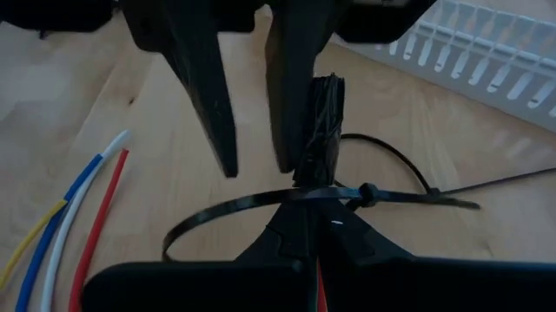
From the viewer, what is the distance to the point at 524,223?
175 millimetres

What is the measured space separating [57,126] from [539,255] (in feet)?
1.238

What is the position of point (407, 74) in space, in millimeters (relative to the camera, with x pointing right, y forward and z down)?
(117, 257, -75)

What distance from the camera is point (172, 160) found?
8.80 inches

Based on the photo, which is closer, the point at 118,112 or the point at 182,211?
the point at 182,211

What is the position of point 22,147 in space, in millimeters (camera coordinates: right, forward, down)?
(-225, 246, -8)

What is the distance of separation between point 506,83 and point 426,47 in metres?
0.064

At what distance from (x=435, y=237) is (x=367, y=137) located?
84 millimetres

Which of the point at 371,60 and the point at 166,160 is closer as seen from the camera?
the point at 166,160

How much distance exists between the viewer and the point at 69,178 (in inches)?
8.76

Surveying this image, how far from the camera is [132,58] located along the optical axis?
0.310 m

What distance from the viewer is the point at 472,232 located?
17.4 centimetres

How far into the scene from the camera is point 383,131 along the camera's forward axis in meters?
0.224

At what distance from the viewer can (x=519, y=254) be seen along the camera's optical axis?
164mm

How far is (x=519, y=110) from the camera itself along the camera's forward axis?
0.214 m

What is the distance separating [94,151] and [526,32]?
0.361 meters

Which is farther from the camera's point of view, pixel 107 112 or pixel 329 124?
pixel 107 112

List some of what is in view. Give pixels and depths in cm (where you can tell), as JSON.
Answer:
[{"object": "black zip tie", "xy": [276, 197]}, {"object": "sheath", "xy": [321, 122], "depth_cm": 10.3}, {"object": "white slotted channel", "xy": [486, 54], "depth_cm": 20.6}]
